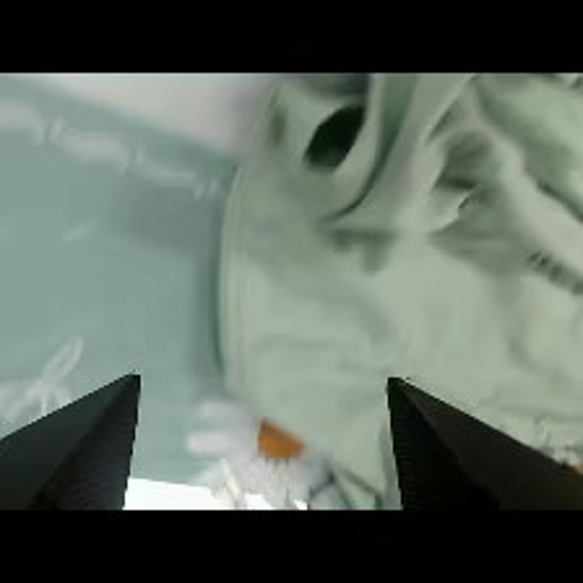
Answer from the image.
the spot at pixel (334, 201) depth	0.319 m
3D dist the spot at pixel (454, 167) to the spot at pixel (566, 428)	0.267 m
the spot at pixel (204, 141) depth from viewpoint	0.277 m
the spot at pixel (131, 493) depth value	0.307 m
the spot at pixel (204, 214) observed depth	0.287 m
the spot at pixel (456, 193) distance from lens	0.363 m
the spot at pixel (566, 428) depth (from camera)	0.503 m
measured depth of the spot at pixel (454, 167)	0.356 m
